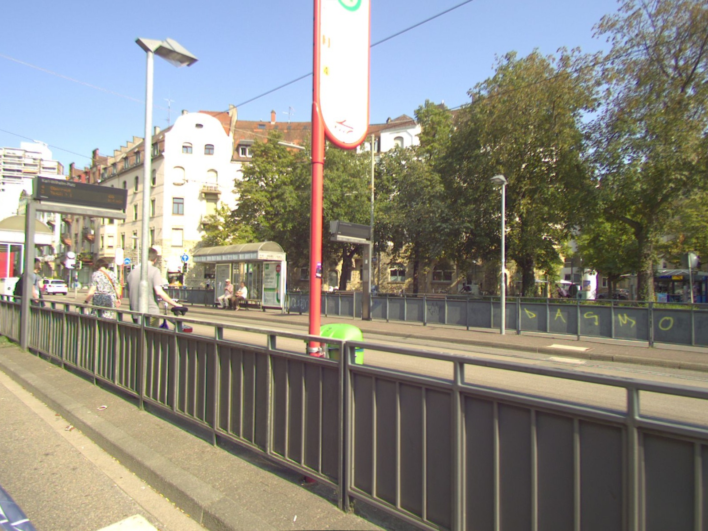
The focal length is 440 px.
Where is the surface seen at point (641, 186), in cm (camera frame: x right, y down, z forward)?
(978, -262, 1548)

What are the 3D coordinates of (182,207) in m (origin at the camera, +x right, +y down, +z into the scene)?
(-19.36, -6.38, 49.10)

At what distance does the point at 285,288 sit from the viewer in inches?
711

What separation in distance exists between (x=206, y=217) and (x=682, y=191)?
4460cm

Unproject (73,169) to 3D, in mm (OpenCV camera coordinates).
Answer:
(-46900, -15521, 71583)

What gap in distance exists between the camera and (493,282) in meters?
43.0

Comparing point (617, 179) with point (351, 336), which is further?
point (617, 179)

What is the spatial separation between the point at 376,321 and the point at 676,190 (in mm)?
11836

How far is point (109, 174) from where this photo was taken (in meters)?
61.5

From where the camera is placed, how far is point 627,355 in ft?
27.6

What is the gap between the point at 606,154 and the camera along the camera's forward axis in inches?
697

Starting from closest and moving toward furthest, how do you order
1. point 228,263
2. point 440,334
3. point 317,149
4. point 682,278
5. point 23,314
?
point 317,149
point 23,314
point 440,334
point 228,263
point 682,278

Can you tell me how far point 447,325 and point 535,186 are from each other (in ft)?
38.5

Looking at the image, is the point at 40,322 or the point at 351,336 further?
the point at 351,336

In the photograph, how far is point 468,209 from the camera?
2165cm

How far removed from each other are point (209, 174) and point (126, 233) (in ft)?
48.6

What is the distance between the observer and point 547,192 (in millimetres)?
20951

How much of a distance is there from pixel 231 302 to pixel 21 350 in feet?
37.9

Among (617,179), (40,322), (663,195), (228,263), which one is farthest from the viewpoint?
(228,263)

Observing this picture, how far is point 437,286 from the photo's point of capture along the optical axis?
45921 mm

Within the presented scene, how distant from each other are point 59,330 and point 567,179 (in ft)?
76.1

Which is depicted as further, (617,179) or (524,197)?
(524,197)

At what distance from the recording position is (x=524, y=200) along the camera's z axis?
57.2 feet
